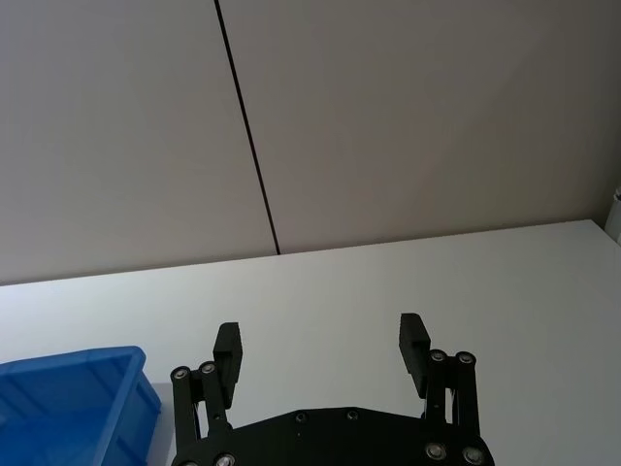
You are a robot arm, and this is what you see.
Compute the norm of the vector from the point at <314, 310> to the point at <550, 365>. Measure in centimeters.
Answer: 24.4
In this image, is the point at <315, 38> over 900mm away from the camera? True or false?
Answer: False
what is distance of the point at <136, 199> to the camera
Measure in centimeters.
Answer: 51.0
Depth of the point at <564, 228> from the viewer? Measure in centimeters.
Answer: 51.2
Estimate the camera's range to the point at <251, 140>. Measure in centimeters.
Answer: 46.4
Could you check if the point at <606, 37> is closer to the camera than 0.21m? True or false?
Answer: False
